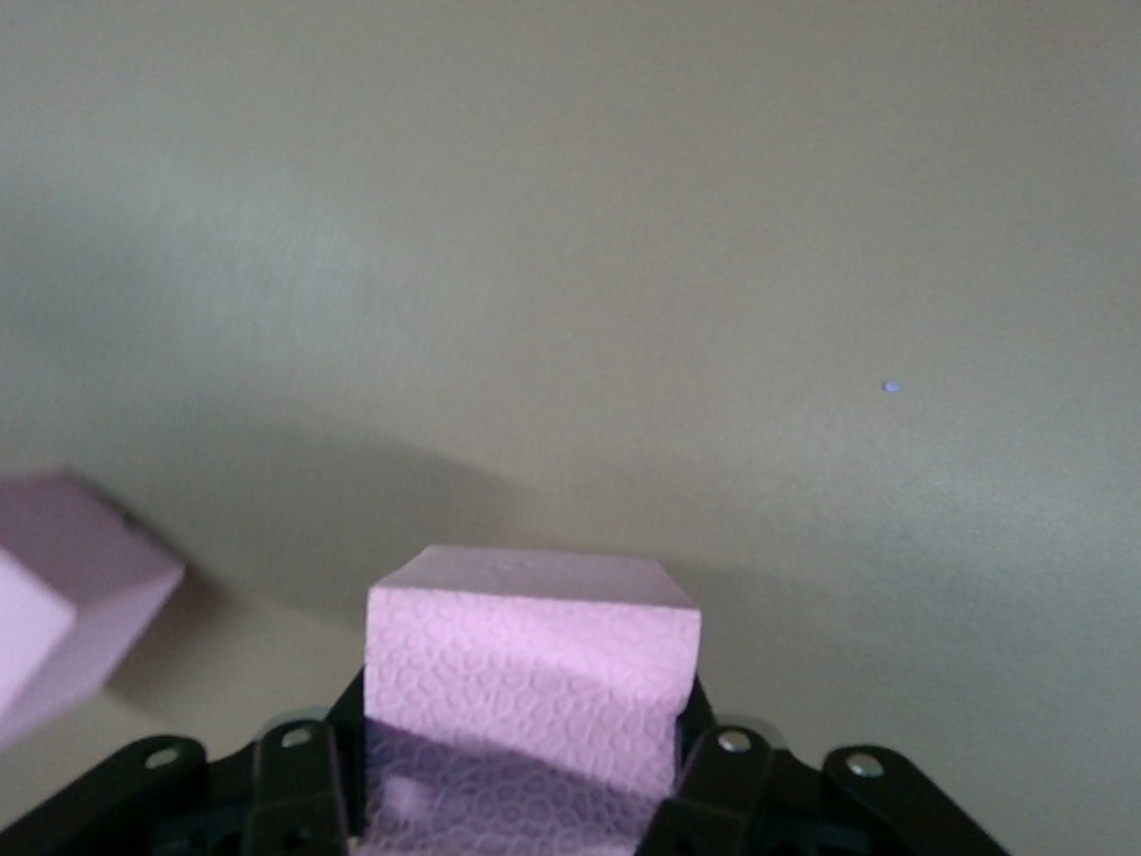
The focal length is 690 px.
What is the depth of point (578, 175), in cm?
25.6
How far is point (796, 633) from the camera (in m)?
0.265
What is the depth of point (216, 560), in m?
0.265
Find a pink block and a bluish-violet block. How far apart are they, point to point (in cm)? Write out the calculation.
Pink block: pixel (528, 676), depth ≈ 11.8 cm
Bluish-violet block: pixel (84, 578), depth ≈ 21.8 cm
Gap in the image plane ≈ 14.9 cm
Depth gap = 21.8 − 11.8 = 10.0 cm
Straight-line distance = √(gap in the image plane² + depth gap²) = √(14.9² + 10.0²) = 17.9 cm
